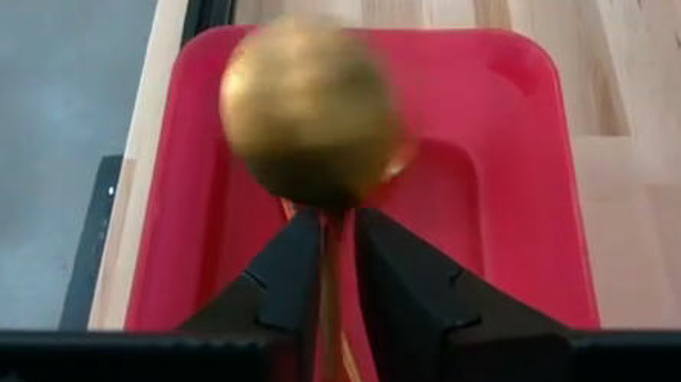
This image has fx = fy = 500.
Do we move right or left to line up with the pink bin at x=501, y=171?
right

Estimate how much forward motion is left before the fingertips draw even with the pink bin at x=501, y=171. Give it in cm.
8 centimetres

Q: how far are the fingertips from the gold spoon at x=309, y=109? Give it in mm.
30 millimetres

